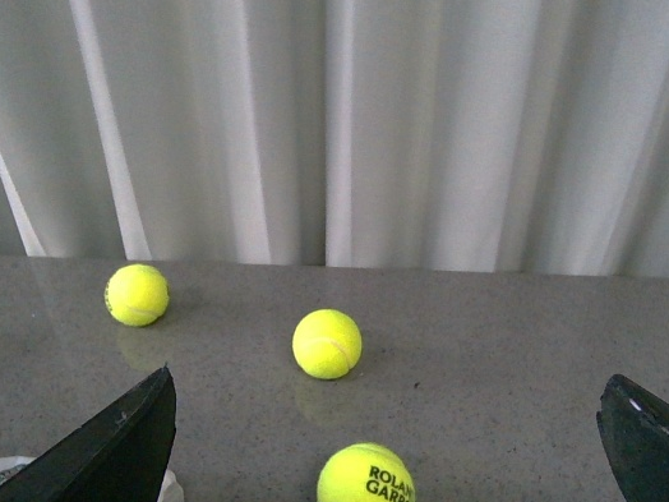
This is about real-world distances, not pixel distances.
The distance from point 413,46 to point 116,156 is 38cm.
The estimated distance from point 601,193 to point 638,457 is 63cm.
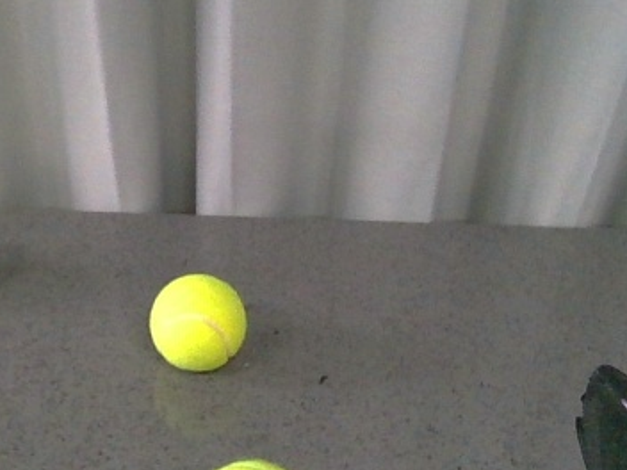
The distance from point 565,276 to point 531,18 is 23cm.
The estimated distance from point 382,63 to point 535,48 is 15cm.
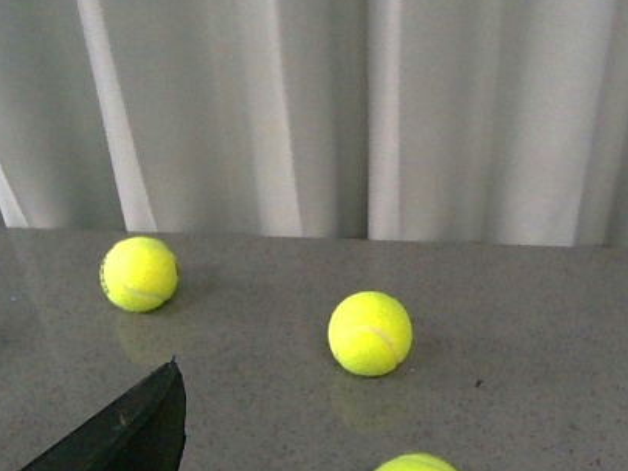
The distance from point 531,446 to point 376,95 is 36cm.
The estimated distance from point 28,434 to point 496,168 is 51cm.
